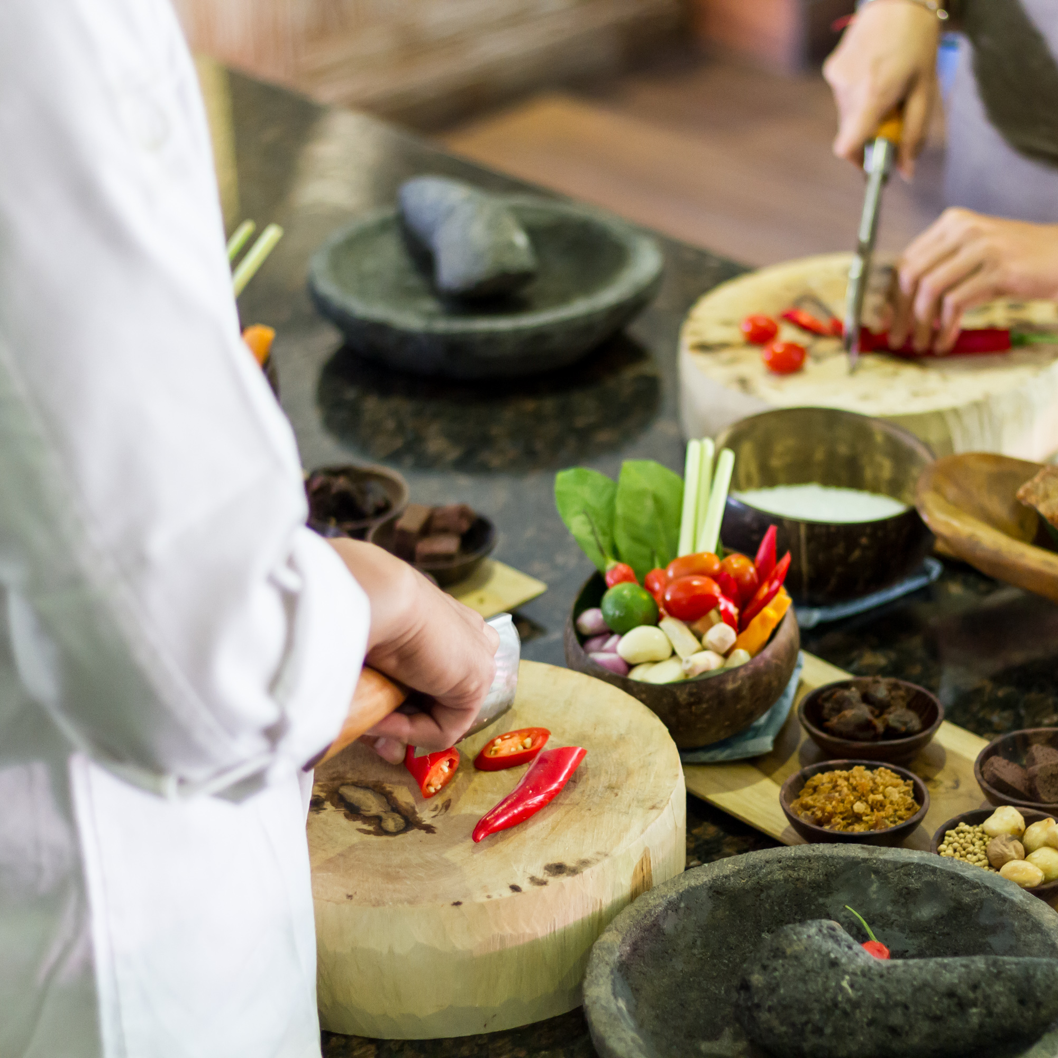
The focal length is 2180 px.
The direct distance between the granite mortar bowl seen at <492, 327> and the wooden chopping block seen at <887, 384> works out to 1.1ft.
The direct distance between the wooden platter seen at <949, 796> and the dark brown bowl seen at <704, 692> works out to 0.5ft.
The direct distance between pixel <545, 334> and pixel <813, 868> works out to 2.3ft.
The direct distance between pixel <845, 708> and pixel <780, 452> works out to 0.9ft.
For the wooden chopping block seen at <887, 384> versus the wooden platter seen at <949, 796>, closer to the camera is the wooden platter.
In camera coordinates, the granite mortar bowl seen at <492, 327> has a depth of 5.7ft.
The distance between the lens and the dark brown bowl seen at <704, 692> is 4.1ft.
